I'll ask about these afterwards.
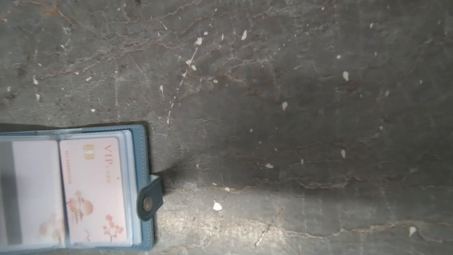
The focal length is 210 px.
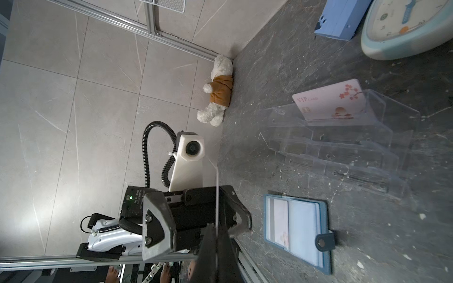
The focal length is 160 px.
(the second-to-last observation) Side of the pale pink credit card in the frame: left.
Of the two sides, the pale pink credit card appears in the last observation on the right.
